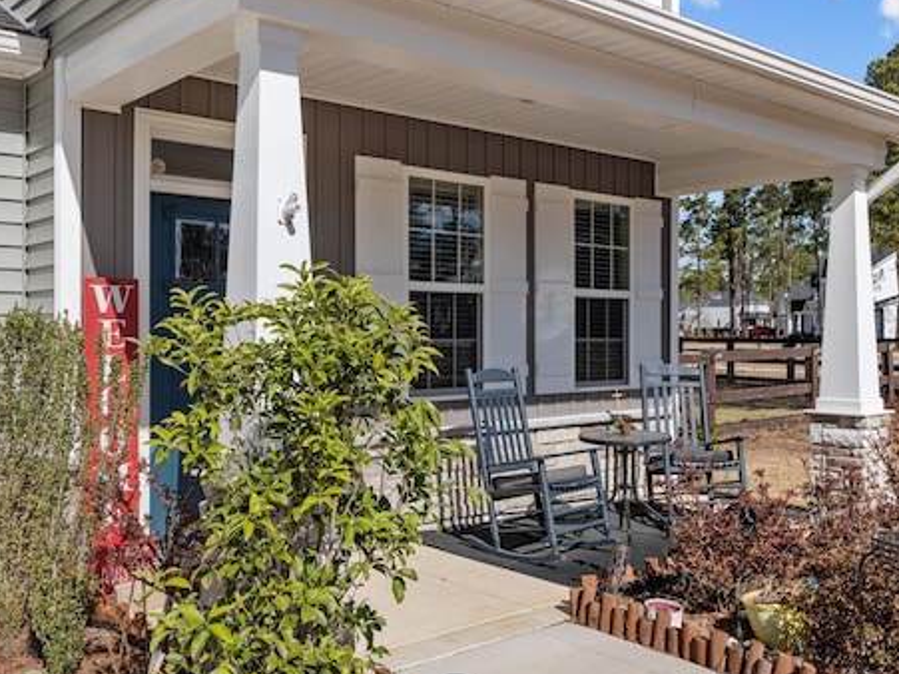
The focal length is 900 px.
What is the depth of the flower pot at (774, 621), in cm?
347.3
